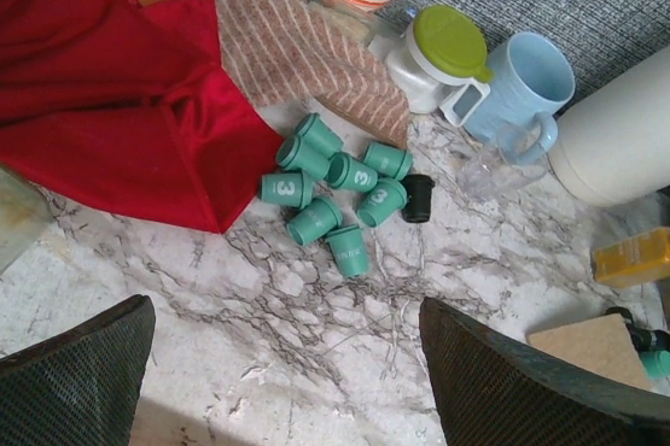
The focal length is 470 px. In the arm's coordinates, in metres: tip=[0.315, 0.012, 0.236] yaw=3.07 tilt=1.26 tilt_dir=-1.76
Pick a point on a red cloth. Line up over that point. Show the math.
Red cloth: at (105, 97)
Where the gripper would land: (174, 375)
Offset right in the image ~ -0.076 m
Offset up in the image ~ 0.213 m
Image right, in the arm's axes = (cos(yaw), sin(yaw)) = (cos(3.07), sin(3.07)) = (-0.997, 0.072)
Image up, in the arm's axes = (-sin(yaw), cos(yaw)) = (-0.072, -0.997)
Move = offset right * image right + offset up * image up = -0.076 * (-0.997, 0.072) + 0.213 * (-0.072, -0.997) = (0.060, -0.218) m
New position = tip + move = (0.315, 0.012) + (0.060, -0.218) = (0.375, -0.206) m
Distance to move = sqrt(0.060**2 + (-0.218)**2) = 0.226 m
Lined up to begin with (within 0.02 m)? 0.226 >= 0.02, so no
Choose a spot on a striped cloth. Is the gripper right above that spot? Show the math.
Striped cloth: at (285, 54)
Where the gripper would land: (174, 375)
Offset right in the image ~ 0.071 m
Offset up in the image ~ 0.286 m
Image right, in the arm's axes = (cos(yaw), sin(yaw)) = (cos(3.07), sin(3.07)) = (-0.997, 0.072)
Image up, in the arm's axes = (-sin(yaw), cos(yaw)) = (-0.072, -0.997)
Move = offset right * image right + offset up * image up = 0.071 * (-0.997, 0.072) + 0.286 * (-0.072, -0.997) = (-0.091, -0.280) m
New position = tip + move = (0.315, 0.012) + (-0.091, -0.280) = (0.224, -0.268) m
Distance to move = sqrt((-0.091)**2 + (-0.280)**2) = 0.294 m
Lined up (within 0.02 m)? 0.294 >= 0.02, so no
